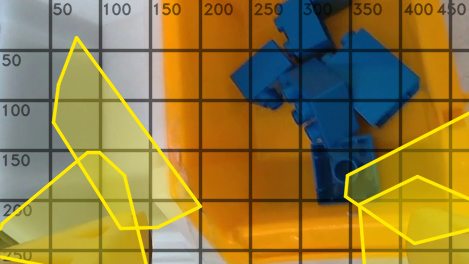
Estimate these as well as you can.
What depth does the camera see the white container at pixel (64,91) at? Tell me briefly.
That's 26.1 centimetres.

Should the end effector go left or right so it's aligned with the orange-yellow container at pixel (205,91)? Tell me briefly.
Going by the photo, left.

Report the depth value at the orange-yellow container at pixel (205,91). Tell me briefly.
It's 19.4 centimetres away.

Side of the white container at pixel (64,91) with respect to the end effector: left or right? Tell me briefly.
left

